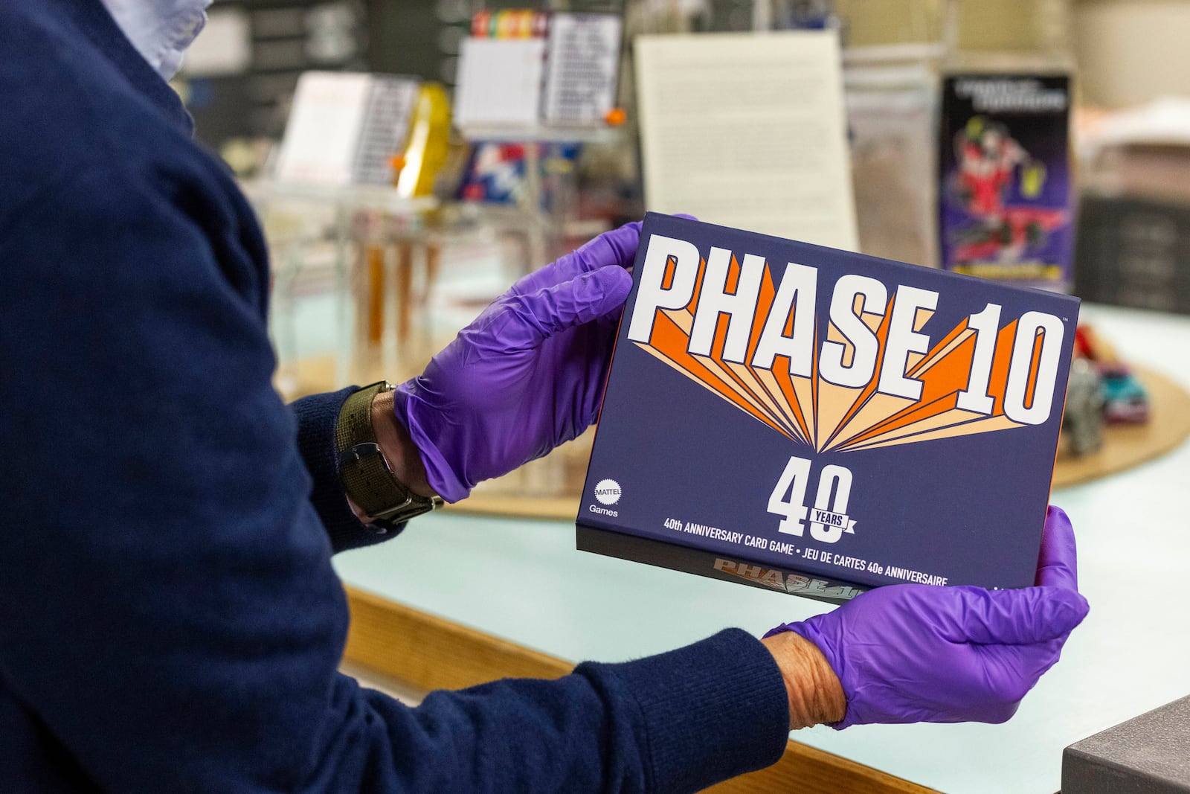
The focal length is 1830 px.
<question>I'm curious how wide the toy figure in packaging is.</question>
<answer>about 122 mm</answer>
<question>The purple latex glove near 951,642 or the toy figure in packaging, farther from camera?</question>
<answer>the toy figure in packaging</answer>
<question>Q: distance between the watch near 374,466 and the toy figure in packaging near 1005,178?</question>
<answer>about 894 mm</answer>
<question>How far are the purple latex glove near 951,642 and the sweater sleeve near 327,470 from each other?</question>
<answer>about 375 mm</answer>
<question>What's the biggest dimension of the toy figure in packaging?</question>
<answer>about 200 mm</answer>
